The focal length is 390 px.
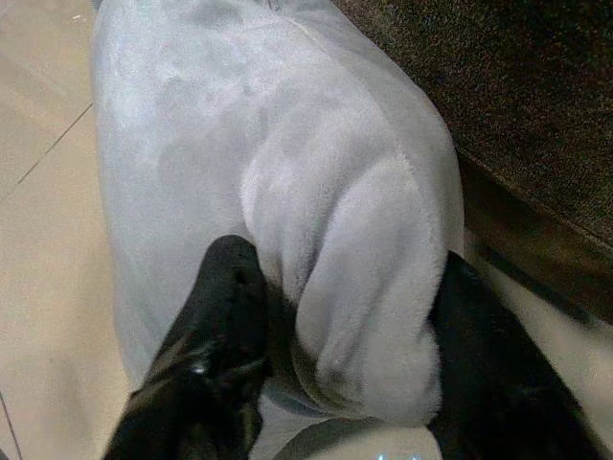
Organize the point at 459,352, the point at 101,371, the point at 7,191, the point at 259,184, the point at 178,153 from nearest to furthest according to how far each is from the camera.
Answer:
the point at 459,352
the point at 259,184
the point at 178,153
the point at 101,371
the point at 7,191

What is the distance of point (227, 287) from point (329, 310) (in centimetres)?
2.1

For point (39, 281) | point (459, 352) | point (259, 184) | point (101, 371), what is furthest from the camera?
point (39, 281)

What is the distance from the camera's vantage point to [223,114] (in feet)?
0.367

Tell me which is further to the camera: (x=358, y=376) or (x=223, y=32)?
(x=223, y=32)

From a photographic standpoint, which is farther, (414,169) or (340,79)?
(340,79)

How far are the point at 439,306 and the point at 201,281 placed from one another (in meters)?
0.044

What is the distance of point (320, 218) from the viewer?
0.078 m

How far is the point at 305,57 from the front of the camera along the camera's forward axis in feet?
0.363

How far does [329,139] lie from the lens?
8.3 cm

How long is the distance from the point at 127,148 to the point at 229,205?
5.8 cm

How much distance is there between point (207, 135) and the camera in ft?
0.368

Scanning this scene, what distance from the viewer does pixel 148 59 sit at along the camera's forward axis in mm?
135

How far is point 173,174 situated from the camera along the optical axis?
0.117m

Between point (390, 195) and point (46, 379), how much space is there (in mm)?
579

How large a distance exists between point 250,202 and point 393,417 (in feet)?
0.186

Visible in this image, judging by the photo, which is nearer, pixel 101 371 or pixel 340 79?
pixel 340 79

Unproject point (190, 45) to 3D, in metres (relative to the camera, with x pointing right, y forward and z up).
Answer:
(-0.040, 0.131, 0.062)

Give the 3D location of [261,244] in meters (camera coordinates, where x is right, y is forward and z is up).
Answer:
(-0.011, 0.089, -0.004)

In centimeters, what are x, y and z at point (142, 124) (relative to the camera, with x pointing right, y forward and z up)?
(-5.6, 13.1, 3.5)

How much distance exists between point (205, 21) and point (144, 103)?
0.119ft

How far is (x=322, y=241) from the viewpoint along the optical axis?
78 millimetres

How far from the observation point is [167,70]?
12.9 centimetres
